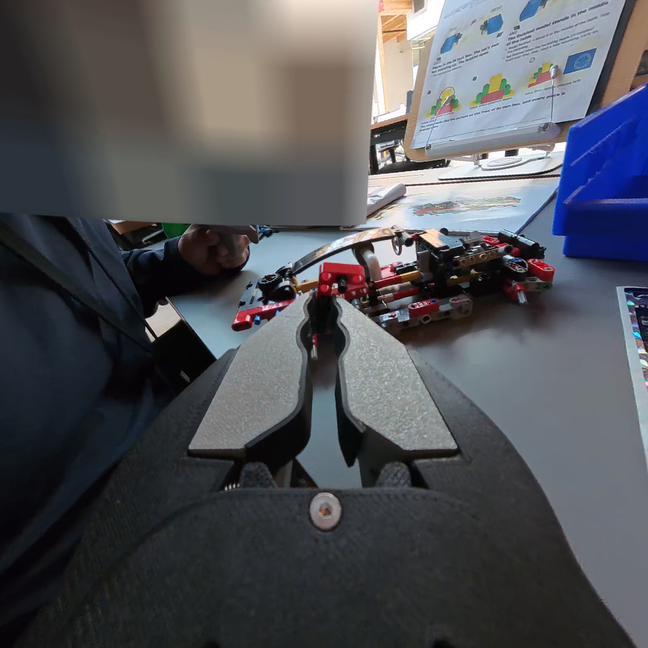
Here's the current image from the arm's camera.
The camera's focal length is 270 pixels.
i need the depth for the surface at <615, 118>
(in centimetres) 24.9 centimetres
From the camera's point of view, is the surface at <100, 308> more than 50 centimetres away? no
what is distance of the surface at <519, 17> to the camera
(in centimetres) 43.9 centimetres
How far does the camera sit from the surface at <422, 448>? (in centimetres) 6.5 centimetres
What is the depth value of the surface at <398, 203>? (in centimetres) 52.9 centimetres
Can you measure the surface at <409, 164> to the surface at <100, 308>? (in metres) 2.926 metres
